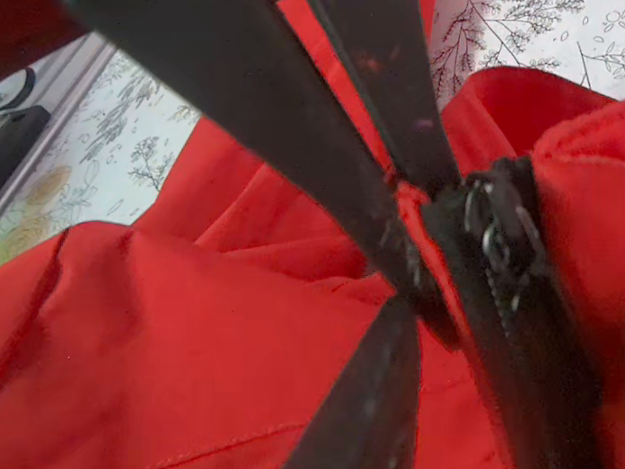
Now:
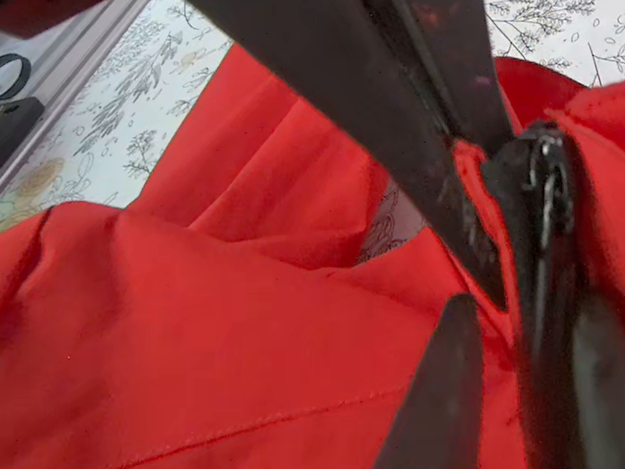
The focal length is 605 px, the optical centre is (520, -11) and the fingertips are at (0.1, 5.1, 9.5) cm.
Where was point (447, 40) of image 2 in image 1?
[388, 85]
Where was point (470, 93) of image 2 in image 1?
[412, 136]
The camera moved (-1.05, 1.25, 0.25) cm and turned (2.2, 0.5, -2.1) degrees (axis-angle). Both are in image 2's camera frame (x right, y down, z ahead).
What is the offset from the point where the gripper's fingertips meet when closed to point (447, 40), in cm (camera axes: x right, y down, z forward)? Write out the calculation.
In image 1: (388, 85)
Lens distortion: small
With the camera's turn undone = (388, 85) rotated by (-2.2, -0.5, 2.1) degrees = (378, 104)
Disparity in x = 378 - 447 = -69 px
Pixels from centre = 378 - 520 = -142 px
Depth = (focal length * move right - pixels from centre * move ahead) / disparity = (605 * (-1.05) - (-142) * 0.25) / (-69) = (-635.25 - (-35.5)) / (-69) = -599.75 / (-69) = 8.7 cm
Right of the camera = (x - centre x) * depth / focal length = (447 - 520) * 8.7 / 605 = -1.0 cm
Down from the camera = (y - centre y) * depth / focal length = (40 - (-11)) * 8.7 / 605 = 0.7 cm
Offset = (right, down, depth) - fingertips = (-1.0, 0.7, 8.7) - (0.1, 5.1, 9.5) = (-1.1, -4.4, -0.8) cm
Between the fingers? no
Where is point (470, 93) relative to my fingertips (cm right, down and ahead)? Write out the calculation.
In image 1: (412, 136)
Lens distortion: small
With the camera's turn undone = (412, 136) rotated by (-2.2, -0.5, 2.1) degrees = (400, 157)
Disparity in x = 400 - 470 = -70 px
Pixels from centre = 400 - 520 = -120 px
Depth = (focal length * move right - pixels from centre * move ahead) / disparity = (605 * (-1.05) - (-120) * 0.25) / (-70) = (-635.25 - (-30)) / (-70) = -605.25 / (-70) = 8.6 cm
Right of the camera = (x - centre x) * depth / focal length = (470 - 520) * 8.6 / 605 = -0.7 cm
Down from the camera = (y - centre y) * depth / focal length = (93 - (-11)) * 8.6 / 605 = 1.5 cm
Offset = (right, down, depth) - fingertips = (-0.7, 1.5, 8.6) - (0.1, 5.1, 9.5) = (-0.8, -3.6, -0.9) cm
Between the fingers? no
